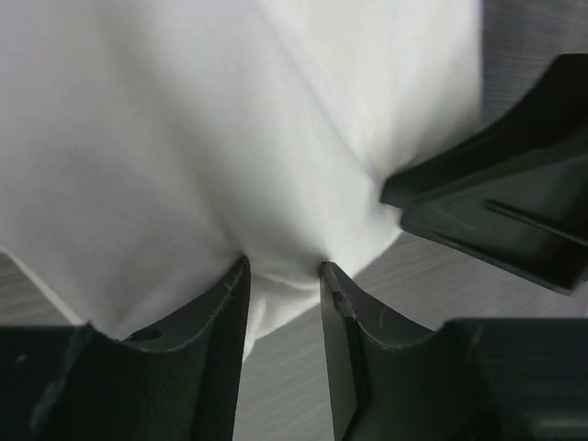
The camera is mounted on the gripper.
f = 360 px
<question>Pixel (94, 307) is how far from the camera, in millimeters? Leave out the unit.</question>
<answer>140</answer>
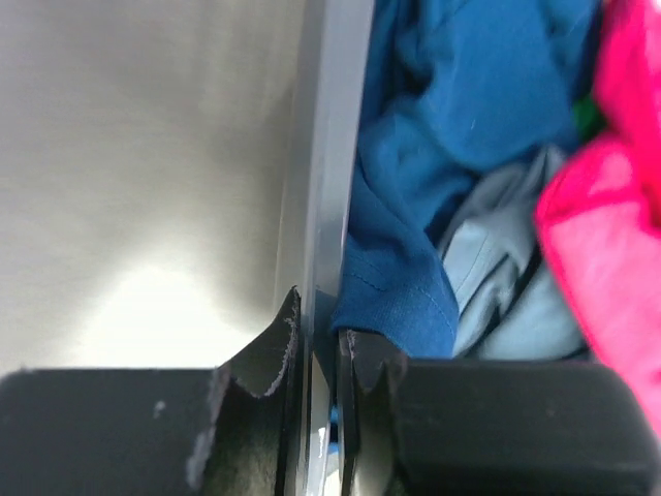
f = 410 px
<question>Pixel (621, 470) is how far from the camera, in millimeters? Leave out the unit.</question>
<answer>29</answer>
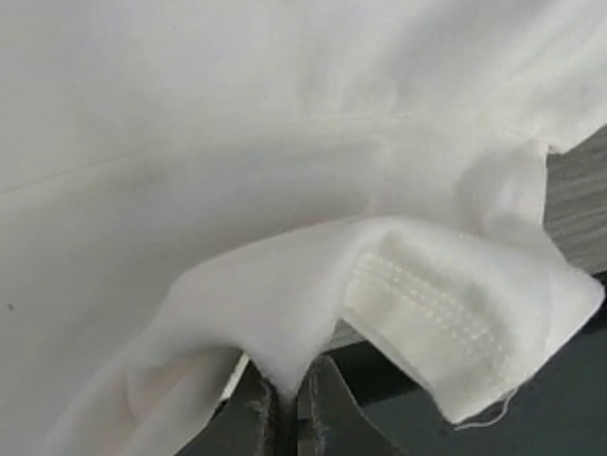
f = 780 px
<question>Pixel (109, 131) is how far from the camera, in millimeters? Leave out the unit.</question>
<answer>163</answer>
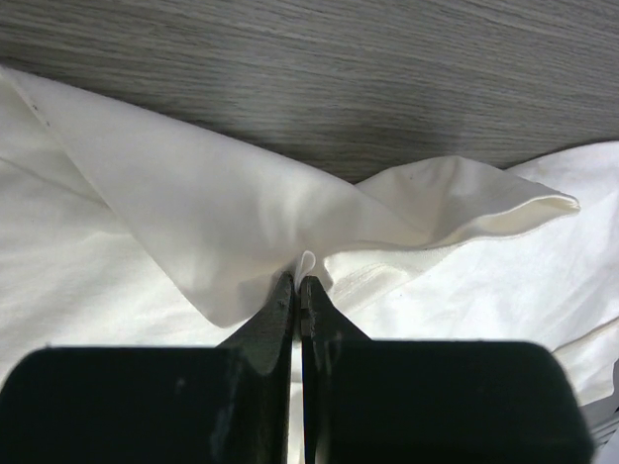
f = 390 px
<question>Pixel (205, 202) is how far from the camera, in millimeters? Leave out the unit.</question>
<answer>158</answer>
